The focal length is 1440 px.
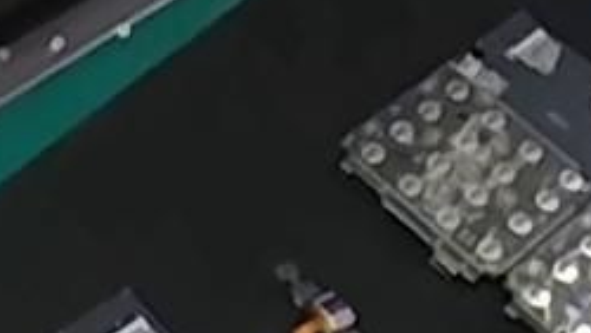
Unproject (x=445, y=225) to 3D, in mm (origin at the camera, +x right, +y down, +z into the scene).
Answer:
(37, 15, 358)

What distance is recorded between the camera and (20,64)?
38.7cm

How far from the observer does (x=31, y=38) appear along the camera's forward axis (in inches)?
15.42

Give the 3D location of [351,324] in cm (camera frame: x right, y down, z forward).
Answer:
(1.3, 3.7, 34.0)

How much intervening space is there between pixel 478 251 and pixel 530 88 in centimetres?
5.6

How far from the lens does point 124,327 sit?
1.076 ft

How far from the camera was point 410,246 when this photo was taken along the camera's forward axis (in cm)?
35.8

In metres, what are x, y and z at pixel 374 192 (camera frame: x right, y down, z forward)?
(0.020, 0.007, 0.364)

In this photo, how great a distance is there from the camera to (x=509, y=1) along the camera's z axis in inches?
16.09

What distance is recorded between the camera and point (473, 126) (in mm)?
378

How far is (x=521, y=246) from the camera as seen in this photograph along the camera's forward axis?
0.357 meters

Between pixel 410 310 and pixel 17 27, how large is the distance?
13.5 centimetres

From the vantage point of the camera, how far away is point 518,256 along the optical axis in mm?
356

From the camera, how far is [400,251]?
357 mm
